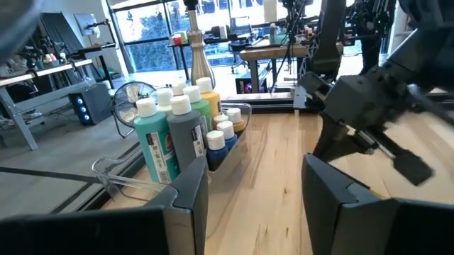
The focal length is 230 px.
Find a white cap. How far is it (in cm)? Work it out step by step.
Position in the image: (215, 135)
Edges: (214, 130), (217, 149)
Size in the image = sqrt((217 - 214)^2 + (149 - 130)^2) = 19 px
Real size: about 3.0 cm
Distance = focal length * real size / size in the image = 230 * 3.0 / 19 = 36.3 cm
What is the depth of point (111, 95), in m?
3.54
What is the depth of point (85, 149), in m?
2.60
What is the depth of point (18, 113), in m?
2.72
